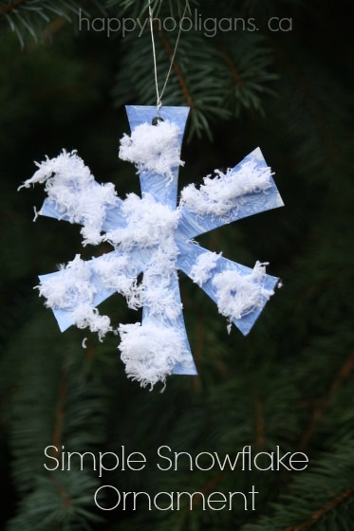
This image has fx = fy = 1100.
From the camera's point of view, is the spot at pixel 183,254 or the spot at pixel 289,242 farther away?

the spot at pixel 289,242

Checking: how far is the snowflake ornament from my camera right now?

approximately 43.6 centimeters

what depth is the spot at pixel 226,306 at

approximately 42.6 centimeters

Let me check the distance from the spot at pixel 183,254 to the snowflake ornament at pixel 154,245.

approximately 1.2 centimeters

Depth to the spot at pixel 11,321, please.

approximately 54.9 centimeters

